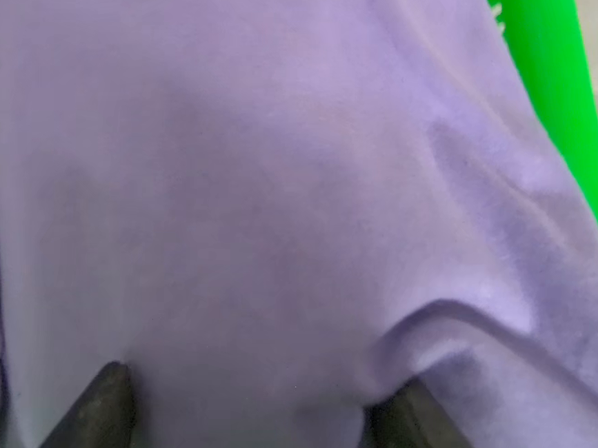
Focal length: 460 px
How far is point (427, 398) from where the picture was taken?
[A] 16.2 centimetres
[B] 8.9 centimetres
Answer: B
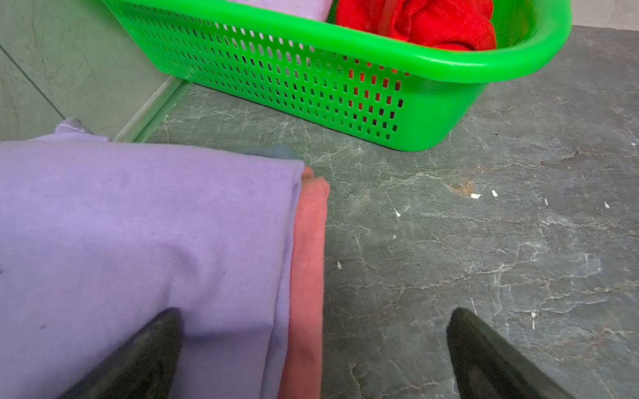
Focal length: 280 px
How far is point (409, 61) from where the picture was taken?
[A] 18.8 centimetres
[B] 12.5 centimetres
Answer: B
